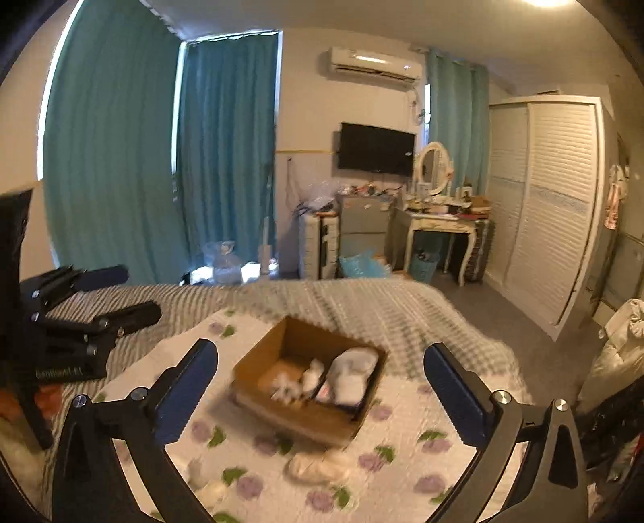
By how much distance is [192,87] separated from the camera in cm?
158.9

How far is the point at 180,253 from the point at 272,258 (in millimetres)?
896

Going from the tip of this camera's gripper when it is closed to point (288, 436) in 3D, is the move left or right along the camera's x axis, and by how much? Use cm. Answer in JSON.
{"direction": "left", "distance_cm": 5.9}

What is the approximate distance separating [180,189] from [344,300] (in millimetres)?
2004

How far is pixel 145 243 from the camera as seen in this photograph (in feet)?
4.61

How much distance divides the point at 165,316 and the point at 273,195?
179.5 cm

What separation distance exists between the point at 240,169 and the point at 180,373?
228.4cm

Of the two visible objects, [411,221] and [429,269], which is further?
[429,269]

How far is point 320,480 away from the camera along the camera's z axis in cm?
27.0

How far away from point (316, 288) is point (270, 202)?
1.60 metres

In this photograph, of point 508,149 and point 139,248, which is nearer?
point 139,248

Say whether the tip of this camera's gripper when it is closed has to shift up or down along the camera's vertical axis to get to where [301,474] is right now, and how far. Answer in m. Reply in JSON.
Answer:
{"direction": "down", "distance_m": 0.272}

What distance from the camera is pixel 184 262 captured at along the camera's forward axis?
6.885 ft

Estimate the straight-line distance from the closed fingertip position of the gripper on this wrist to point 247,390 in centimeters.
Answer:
29.6

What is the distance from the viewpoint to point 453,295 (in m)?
2.06

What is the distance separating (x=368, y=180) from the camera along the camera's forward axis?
85.02 inches

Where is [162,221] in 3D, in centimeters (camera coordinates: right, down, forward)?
(-126.7, -38.3, 166.7)

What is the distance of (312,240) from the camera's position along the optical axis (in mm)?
1940

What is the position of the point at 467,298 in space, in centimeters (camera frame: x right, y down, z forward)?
(135.7, 26.8, 201.1)

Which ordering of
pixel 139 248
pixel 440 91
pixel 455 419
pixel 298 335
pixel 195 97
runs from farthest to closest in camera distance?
1. pixel 440 91
2. pixel 195 97
3. pixel 139 248
4. pixel 298 335
5. pixel 455 419

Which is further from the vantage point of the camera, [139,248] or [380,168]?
[380,168]

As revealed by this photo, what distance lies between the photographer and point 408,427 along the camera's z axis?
0.37 m

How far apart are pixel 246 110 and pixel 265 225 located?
43.67 inches

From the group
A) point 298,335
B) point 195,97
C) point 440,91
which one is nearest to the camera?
point 298,335

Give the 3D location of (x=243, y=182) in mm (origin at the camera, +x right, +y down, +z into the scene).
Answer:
(-715, -794, 2103)

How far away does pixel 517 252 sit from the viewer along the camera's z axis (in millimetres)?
1866

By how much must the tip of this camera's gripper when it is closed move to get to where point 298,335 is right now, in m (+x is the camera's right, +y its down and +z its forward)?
(-0.048, 0.103, 0.378)
